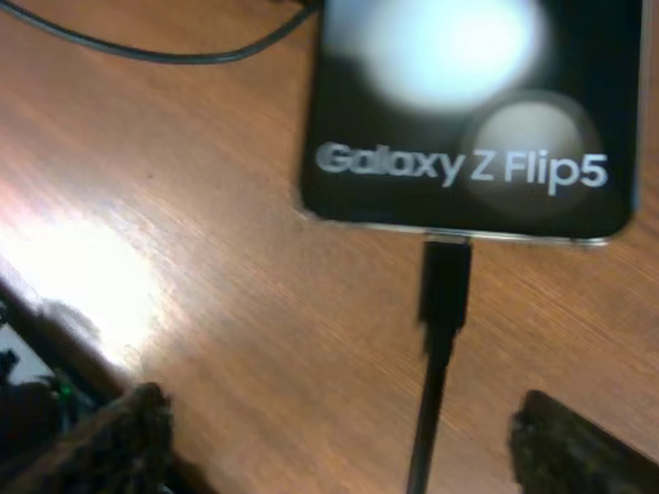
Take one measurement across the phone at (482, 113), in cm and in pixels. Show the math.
Real size ≈ 6.8 cm
Edges: (311, 104), (639, 122)
Size in the image = sqrt((639 - 311)^2 + (122 - 104)^2) = 328 px
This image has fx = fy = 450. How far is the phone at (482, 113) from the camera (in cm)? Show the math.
Distance = focal length * real size / size in the image = 450 * 6.8 / 328 = 9.3 cm
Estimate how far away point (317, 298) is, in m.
0.323
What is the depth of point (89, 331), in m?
0.367
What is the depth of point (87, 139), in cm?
39.8
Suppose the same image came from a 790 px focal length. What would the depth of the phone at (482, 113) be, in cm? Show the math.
Distance = focal length * real size / size in the image = 790 * 6.8 / 328 = 16.4 cm
